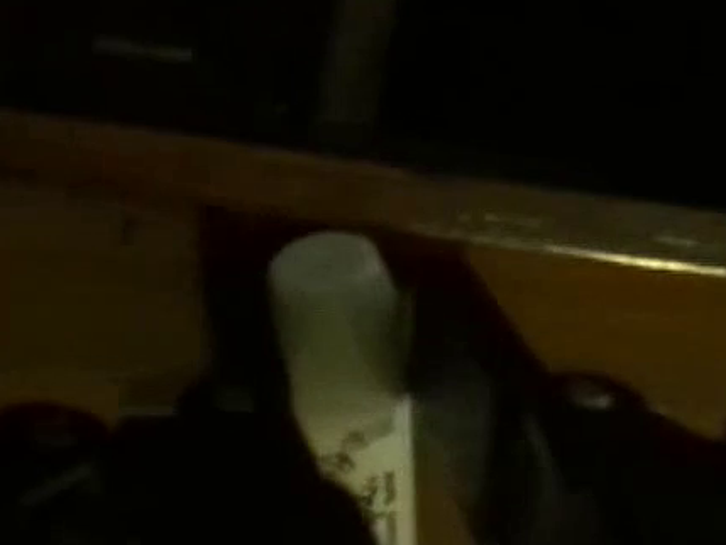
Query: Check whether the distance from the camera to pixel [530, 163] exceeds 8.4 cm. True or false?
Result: True.
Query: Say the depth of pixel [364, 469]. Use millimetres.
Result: About 177 mm from the camera.
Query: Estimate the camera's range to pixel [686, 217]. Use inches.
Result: Roughly 7 in from the viewpoint.
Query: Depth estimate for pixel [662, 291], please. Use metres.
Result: Somewhere near 0.18 m.
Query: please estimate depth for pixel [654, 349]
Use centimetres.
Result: I'd say 19 cm.
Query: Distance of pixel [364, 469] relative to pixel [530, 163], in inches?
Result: Roughly 2 in in a straight line.
